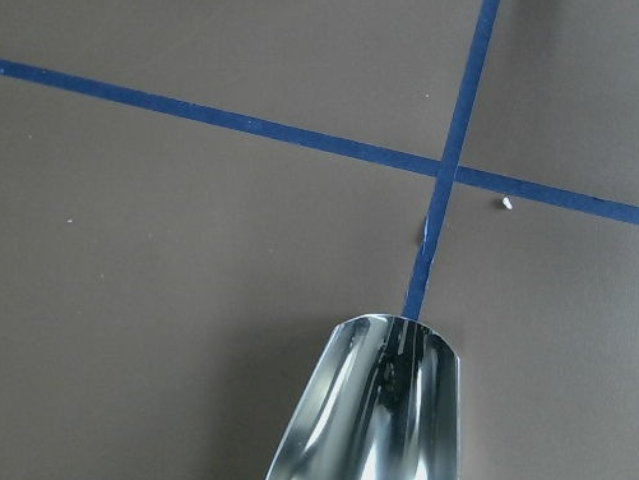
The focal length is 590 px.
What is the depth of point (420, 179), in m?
0.347
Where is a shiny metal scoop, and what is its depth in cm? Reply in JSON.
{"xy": [362, 475], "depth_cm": 30.8}
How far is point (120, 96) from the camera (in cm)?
36.4
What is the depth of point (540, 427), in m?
0.329
